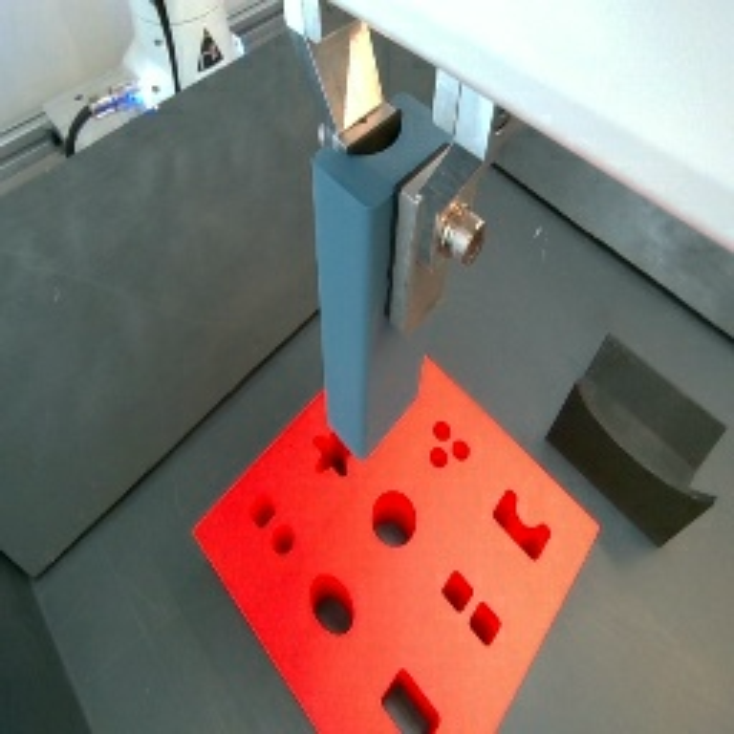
(1) Which is closest to the camera between the spot at pixel [282, 167] and the spot at pixel [259, 508]? Answer in JSON.
Solution: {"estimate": "spot at pixel [259, 508]"}
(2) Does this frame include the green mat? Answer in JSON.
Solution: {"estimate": false}
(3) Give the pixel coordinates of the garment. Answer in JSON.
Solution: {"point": null}
(4) Check whether the camera can see a red board. Answer in JSON.
Solution: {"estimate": true}
(5) What depth would a depth sensor at the camera report for the spot at pixel [683, 546] (m)? Answer in JSON.
Solution: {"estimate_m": 0.397}
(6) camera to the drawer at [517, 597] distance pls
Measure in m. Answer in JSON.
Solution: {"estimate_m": null}
